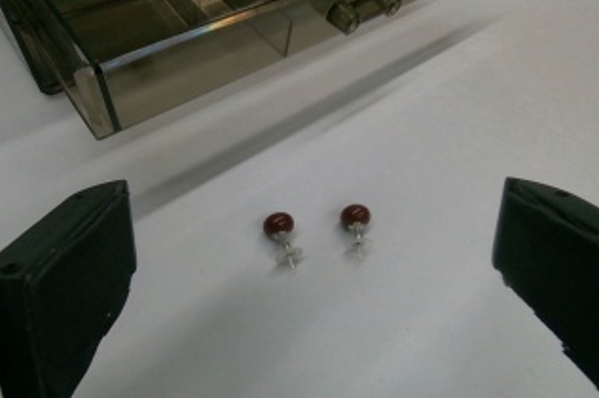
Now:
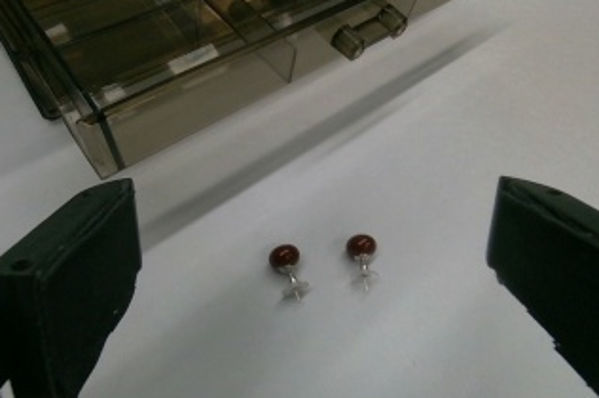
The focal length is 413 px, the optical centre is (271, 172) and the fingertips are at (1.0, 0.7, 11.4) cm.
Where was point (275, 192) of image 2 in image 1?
[271, 165]
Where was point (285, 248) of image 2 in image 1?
[279, 215]
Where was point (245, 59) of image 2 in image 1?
[240, 29]
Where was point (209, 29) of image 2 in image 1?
[208, 11]
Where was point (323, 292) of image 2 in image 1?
[317, 260]
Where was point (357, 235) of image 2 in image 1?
[351, 205]
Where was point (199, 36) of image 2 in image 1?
[198, 19]
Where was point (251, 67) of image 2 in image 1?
[247, 35]
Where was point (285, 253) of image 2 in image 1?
[279, 219]
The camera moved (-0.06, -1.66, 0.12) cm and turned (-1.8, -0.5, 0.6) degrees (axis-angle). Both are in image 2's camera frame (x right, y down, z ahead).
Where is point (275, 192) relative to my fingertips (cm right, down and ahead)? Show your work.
Match in image 1: (271, 165)
Lens distortion: small
With the camera's turn undone = (271, 165) rotated by (1.8, 0.5, -0.6) degrees = (274, 152)
Shift in y = 152 - 192 = -40 px
Pixels from centre = 152 - 172 = -20 px
Depth = (focal length * move down - pixels from centre * move ahead) / shift = (413 * (-1.66) - (-20) * 0.12) / (-40) = (-685.58 - (-2.4)) / (-40) = -683.18 / (-40) = 17.1 cm
Right of the camera = (x - centre x) * depth / focal length = (275 - 271) * 17.1 / 413 = 0.2 cm
Down from the camera = (y - centre y) * depth / focal length = (192 - 172) * 17.1 / 413 = 0.8 cm
Offset = (right, down, depth) - fingertips = (0.2, 0.8, 17.1) - (1.0, 0.7, 11.4) = (-0.8, 0.1, 5.7) cm
Between the fingers? no
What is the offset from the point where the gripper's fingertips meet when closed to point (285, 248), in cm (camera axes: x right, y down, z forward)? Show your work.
Match in image 1: (279, 215)
Lens distortion: small
With the camera's turn undone = (279, 215) rotated by (1.8, 0.5, -0.6) degrees = (283, 202)
Shift in y = 202 - 248 = -46 px
Pixels from centre = 202 - 172 = 30 px
Depth = (focal length * move down - pixels from centre * move ahead) / shift = (413 * (-1.66) - 30 * 0.12) / (-46) = (-685.58 - 3.6) / (-46) = -689.18 / (-46) = 15.0 cm
Right of the camera = (x - centre x) * depth / focal length = (285 - 271) * 15.0 / 413 = 0.5 cm
Down from the camera = (y - centre y) * depth / focal length = (248 - 172) * 15.0 / 413 = 2.8 cm
Offset = (right, down, depth) - fingertips = (0.5, 2.8, 15.0) - (1.0, 0.7, 11.4) = (-0.5, 2.1, 3.6) cm
Between the fingers? no
